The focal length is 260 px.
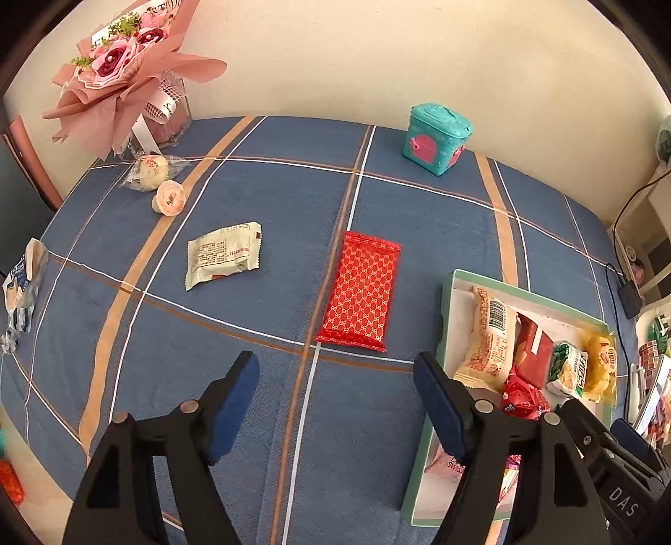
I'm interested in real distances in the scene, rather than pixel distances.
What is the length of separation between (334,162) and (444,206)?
15.7 cm

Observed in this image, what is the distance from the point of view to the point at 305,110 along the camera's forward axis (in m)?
0.409

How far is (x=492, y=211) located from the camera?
11.89 inches

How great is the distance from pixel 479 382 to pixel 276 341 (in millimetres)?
178

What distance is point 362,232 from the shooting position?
0.271 m

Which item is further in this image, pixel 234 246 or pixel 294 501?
pixel 234 246

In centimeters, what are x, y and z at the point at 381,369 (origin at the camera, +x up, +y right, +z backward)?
(-6.9, 4.0, -21.2)

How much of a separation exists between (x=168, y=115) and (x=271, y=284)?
1.028ft

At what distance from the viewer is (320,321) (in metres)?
0.229

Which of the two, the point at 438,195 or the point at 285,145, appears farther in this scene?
the point at 285,145

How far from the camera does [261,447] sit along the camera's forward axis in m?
0.177

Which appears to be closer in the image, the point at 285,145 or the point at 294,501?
the point at 294,501

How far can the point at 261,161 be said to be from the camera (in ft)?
1.056

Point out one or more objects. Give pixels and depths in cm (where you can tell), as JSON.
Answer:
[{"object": "pink bouquet", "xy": [121, 71]}, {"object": "table", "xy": [251, 419]}, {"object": "pale packet", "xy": [224, 255], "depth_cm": 23.4}, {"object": "flat red patterned packet", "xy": [360, 289], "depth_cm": 23.4}, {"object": "teal toy box", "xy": [436, 138], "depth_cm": 28.3}]

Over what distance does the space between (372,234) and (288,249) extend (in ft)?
0.298

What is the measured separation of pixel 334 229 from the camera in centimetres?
27.2

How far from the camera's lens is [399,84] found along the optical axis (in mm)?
337

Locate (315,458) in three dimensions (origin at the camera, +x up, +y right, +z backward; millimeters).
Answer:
(-138, -16, -176)
